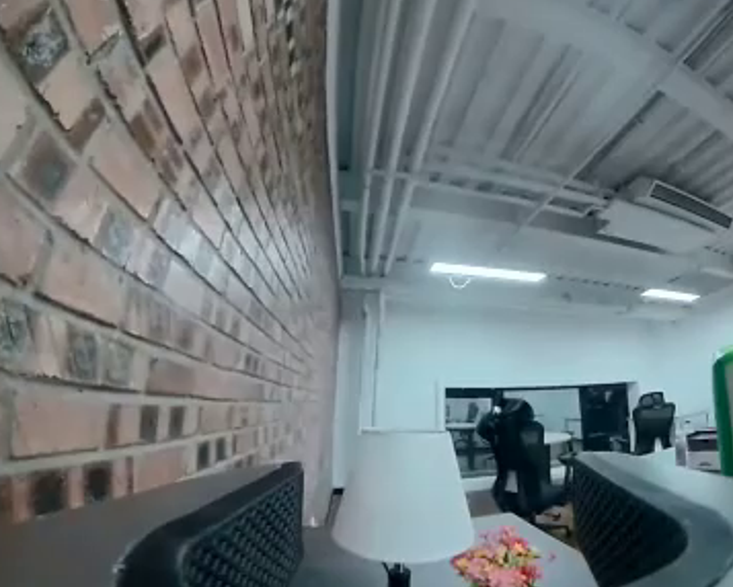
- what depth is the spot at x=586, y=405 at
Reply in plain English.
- It's 332 centimetres away.
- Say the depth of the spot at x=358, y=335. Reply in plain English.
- Its depth is about 387 centimetres.
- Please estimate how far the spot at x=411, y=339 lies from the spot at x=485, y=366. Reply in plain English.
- About 101 centimetres.
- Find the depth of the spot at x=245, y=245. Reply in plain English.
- Roughly 66 centimetres from the viewpoint.
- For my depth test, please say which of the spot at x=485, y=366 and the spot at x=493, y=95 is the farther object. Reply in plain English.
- The spot at x=485, y=366 lies farther out.
